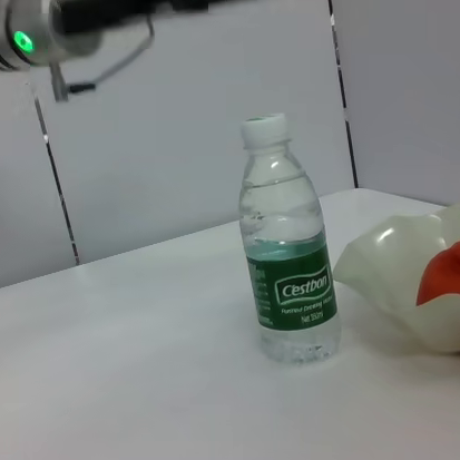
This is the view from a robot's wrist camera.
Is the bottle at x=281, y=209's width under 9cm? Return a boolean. True
